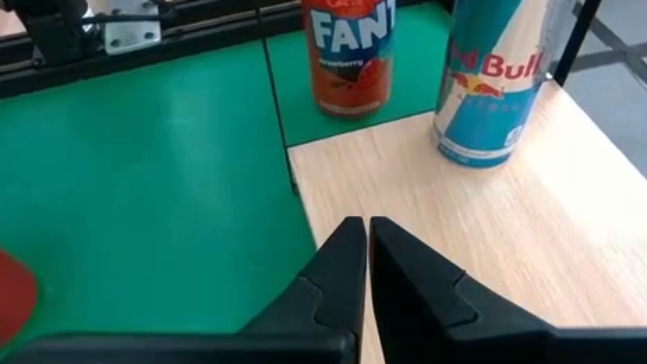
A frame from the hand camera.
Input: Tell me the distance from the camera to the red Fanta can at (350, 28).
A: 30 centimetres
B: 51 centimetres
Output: A
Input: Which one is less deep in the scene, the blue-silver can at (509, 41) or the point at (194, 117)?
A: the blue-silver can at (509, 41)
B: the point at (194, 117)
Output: A
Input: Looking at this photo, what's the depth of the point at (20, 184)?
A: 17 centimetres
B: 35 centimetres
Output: B
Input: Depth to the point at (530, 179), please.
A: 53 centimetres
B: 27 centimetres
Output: B
